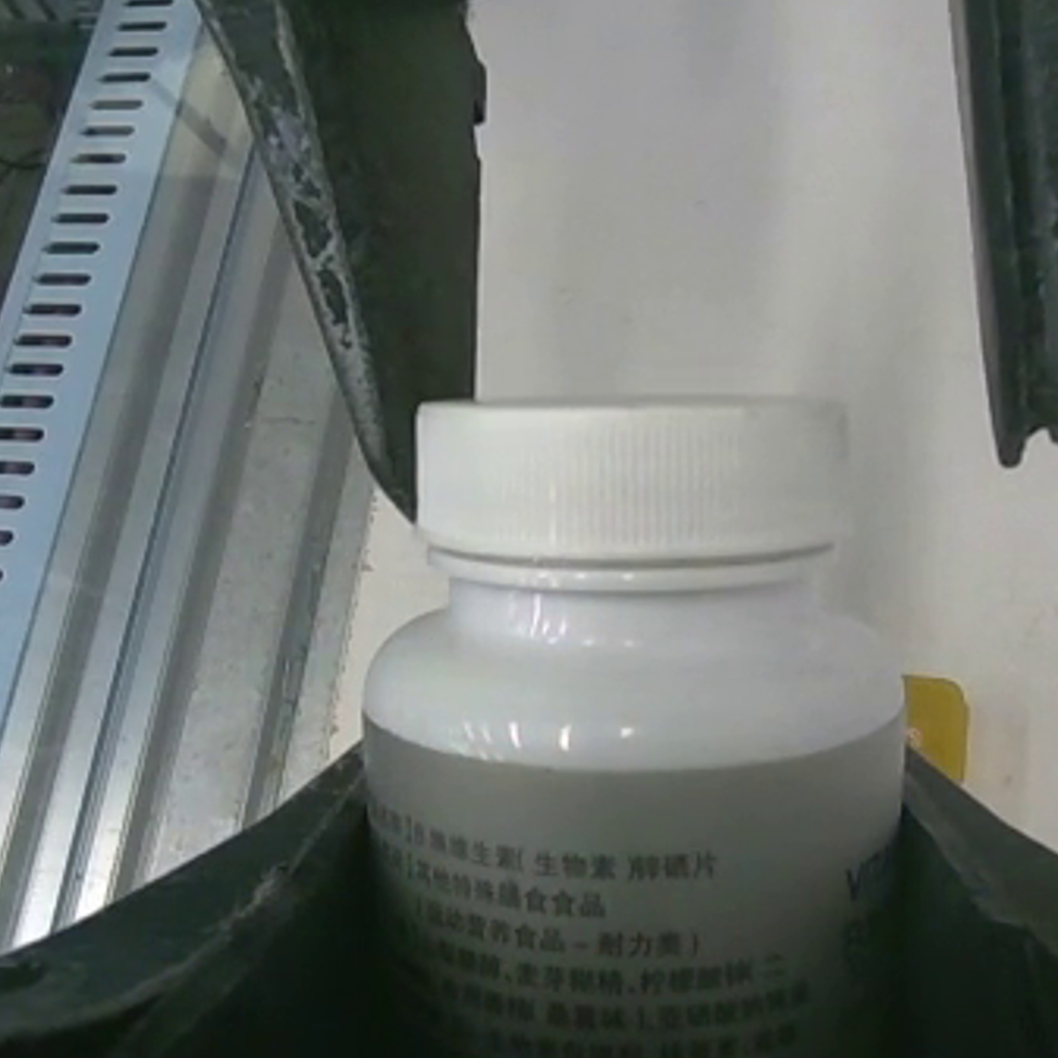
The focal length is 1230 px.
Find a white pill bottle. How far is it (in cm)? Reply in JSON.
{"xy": [635, 883], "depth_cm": 9.4}
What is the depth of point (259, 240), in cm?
37.1
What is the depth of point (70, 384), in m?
0.357
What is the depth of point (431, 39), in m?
0.135
